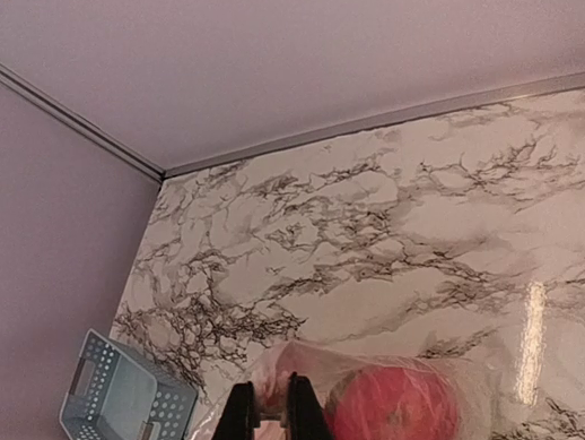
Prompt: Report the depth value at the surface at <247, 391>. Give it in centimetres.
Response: About 8.5 centimetres.

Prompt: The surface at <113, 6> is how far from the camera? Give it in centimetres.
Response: 46.7 centimetres from the camera.

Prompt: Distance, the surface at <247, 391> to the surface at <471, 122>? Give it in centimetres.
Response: It comes to 45.8 centimetres.

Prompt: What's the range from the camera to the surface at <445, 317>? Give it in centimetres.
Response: That's 37.2 centimetres.

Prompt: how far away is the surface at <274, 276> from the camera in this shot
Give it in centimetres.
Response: About 54.7 centimetres.

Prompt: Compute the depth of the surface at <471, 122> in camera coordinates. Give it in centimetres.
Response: Depth: 44.5 centimetres.

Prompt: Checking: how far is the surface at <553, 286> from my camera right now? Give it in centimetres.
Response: Around 31.1 centimetres.

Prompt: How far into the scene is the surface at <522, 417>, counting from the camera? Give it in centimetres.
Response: About 27.9 centimetres.

